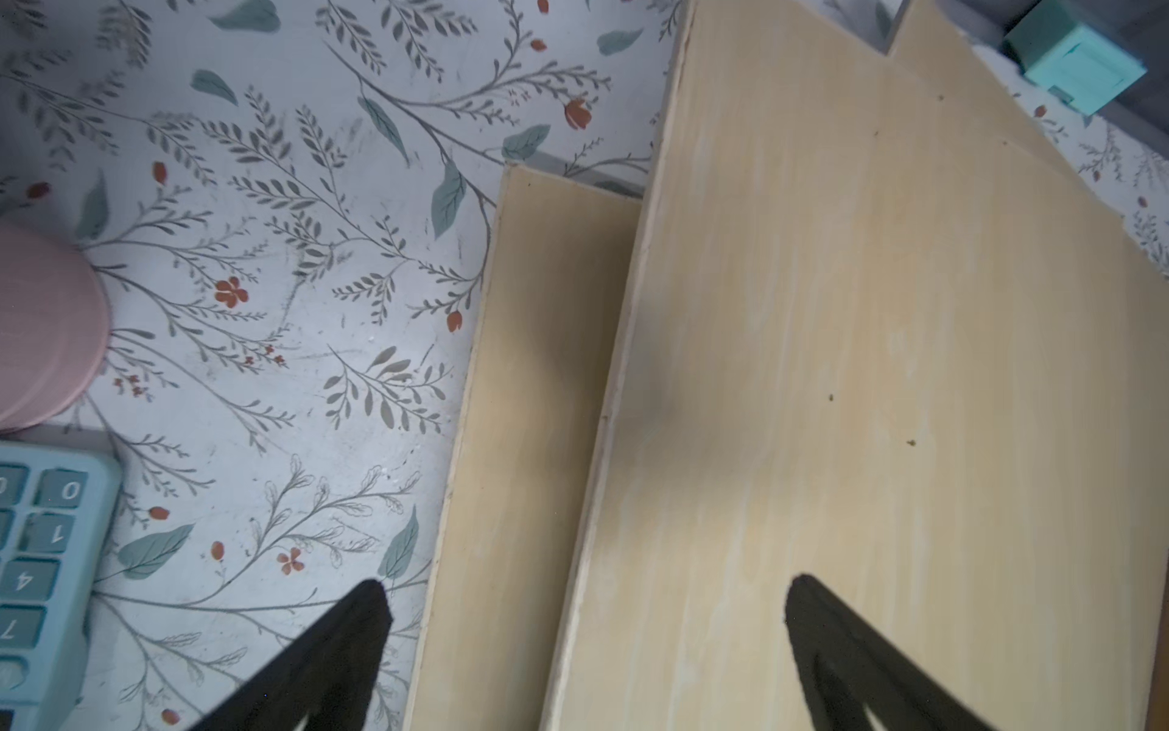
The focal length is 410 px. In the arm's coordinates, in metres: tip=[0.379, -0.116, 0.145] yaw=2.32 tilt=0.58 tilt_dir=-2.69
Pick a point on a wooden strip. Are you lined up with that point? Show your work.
Wooden strip: pixel (566, 226)
Spot straight below the gripper: (565, 548)
Offset right in the image: about 0.010 m
Offset up in the image: about 0.122 m
Image right, in the arm's axes = (cos(yaw), sin(yaw)) = (cos(2.32), sin(2.32)) = (-0.681, 0.732)
Image up, in the arm's axes = (-sin(yaw), cos(yaw)) = (-0.732, -0.681)
Move = offset right * image right + offset up * image up = 0.010 * (-0.681, 0.732) + 0.122 * (-0.732, -0.681) = (-0.096, -0.076) m
Goal = tip + move = (0.379, -0.116) + (-0.096, -0.076) = (0.283, -0.192) m
Length of the move = sqrt((-0.096)^2 + (-0.076)^2) = 0.122 m
Lined up (within 0.02 m)? 0.122 >= 0.02, so no
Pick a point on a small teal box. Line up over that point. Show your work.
Small teal box: pixel (1053, 52)
Spot straight below the gripper: (565, 548)
Offset right in the image: about 0.331 m
Offset up in the image: about 0.253 m
Image right, in the arm's axes = (cos(yaw), sin(yaw)) = (cos(2.32), sin(2.32)) = (-0.681, 0.732)
Image up, in the arm's axes = (-sin(yaw), cos(yaw)) = (-0.732, -0.681)
Move = offset right * image right + offset up * image up = 0.331 * (-0.681, 0.732) + 0.253 * (-0.732, -0.681) = (-0.411, 0.070) m
Goal = tip + move = (0.379, -0.116) + (-0.411, 0.070) = (-0.032, -0.046) m
Length of the move = sqrt((-0.411)^2 + 0.070^2) = 0.417 m
Lined up before moving (within 0.02 m)? 0.417 >= 0.02, so no
